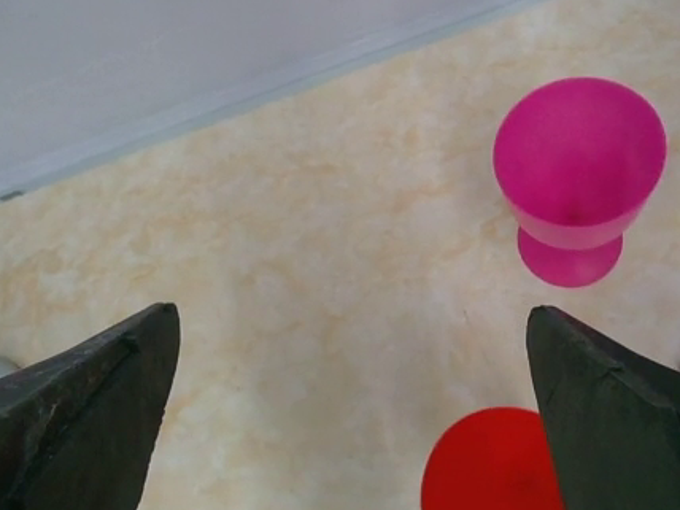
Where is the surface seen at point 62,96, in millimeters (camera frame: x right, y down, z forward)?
(-245, -141, 556)

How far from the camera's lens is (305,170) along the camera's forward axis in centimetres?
54.0

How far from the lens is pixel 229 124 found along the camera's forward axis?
57.6 cm

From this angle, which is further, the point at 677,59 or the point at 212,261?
the point at 212,261

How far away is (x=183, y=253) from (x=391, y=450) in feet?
0.812

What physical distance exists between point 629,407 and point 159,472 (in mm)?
484

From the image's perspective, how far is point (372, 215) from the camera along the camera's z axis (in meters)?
0.511

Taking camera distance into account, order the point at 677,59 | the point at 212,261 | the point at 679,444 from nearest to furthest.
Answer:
the point at 679,444 → the point at 677,59 → the point at 212,261

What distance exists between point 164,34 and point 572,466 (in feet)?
1.580

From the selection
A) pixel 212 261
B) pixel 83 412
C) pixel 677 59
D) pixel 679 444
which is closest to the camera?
pixel 679 444

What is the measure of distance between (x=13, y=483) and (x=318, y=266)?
0.433 m

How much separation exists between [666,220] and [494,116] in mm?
154

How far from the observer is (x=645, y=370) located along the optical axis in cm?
10.2

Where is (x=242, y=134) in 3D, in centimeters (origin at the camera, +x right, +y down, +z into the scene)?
(-8.9, -11.0, 56.9)

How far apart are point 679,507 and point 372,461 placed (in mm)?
401

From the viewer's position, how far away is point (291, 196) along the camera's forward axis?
0.538 m

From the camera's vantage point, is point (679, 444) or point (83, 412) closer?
point (679, 444)

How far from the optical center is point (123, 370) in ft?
0.391

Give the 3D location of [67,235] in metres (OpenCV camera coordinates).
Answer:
(-0.258, -0.019, 0.600)

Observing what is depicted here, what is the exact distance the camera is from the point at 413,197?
0.504 meters

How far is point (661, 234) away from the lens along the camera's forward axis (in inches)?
17.25

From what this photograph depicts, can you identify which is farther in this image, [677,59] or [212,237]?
[212,237]

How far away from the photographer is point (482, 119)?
19.79 inches
